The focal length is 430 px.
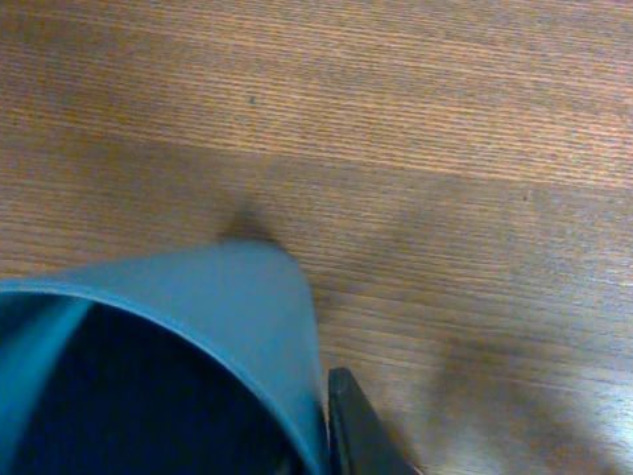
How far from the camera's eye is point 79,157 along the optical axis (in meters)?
0.23

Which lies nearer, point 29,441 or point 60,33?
point 29,441

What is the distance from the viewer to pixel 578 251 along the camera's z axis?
0.21 meters

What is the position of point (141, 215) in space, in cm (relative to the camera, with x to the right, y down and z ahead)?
(-9.5, -1.2, 23.4)

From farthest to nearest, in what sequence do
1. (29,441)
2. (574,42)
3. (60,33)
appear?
(60,33)
(574,42)
(29,441)

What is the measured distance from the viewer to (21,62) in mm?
235

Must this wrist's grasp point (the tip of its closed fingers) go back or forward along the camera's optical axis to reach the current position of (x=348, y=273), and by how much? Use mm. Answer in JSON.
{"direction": "forward", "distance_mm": 130}

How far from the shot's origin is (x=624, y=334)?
21.5 cm

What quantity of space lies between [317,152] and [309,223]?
0.04 m

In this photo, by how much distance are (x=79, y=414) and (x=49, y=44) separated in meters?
0.21

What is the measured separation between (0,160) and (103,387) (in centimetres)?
18.0

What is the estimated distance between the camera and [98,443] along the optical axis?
120mm

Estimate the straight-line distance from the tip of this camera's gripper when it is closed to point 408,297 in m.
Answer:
0.14

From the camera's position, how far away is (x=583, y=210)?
0.698 ft

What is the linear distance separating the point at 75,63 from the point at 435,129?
7.70 inches

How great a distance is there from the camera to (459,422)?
22.6 centimetres

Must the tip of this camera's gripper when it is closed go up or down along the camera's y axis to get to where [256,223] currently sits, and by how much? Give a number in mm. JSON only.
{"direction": "up", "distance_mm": 41}

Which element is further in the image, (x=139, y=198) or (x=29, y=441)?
(x=139, y=198)

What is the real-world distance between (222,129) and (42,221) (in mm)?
115

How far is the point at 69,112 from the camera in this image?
0.23 metres

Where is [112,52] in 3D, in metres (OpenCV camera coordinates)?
(-0.109, -0.099, 0.229)

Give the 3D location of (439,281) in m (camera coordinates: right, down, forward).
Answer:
(0.064, 0.023, 0.221)

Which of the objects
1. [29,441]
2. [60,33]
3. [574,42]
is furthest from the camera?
[60,33]

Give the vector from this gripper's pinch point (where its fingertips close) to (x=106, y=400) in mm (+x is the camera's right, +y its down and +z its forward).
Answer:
(-63, 15, 33)

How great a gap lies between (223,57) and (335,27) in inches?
2.37

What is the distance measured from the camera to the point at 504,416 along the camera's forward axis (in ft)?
0.73
